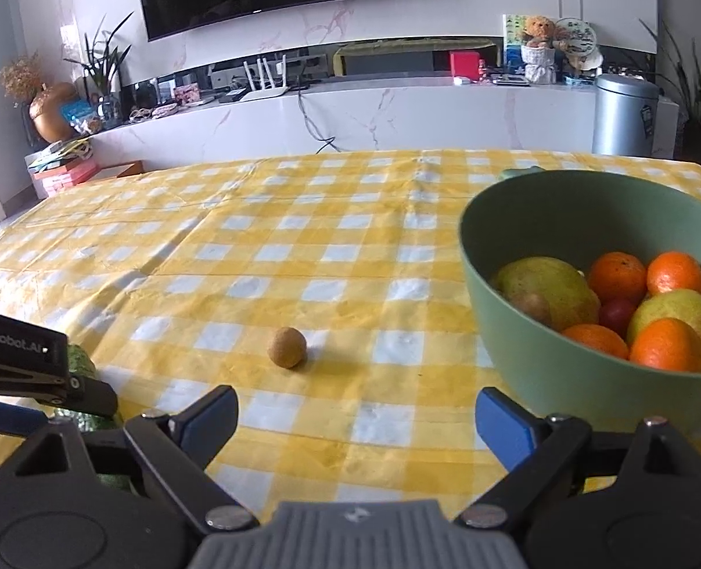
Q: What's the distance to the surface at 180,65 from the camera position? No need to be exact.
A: 1907 mm
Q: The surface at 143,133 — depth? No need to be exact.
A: 1871 mm
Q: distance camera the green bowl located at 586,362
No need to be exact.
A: 138 mm
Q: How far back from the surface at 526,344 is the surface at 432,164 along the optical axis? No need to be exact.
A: 362 mm
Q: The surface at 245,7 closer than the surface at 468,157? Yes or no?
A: no
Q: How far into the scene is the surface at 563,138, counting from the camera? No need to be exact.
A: 1557 mm
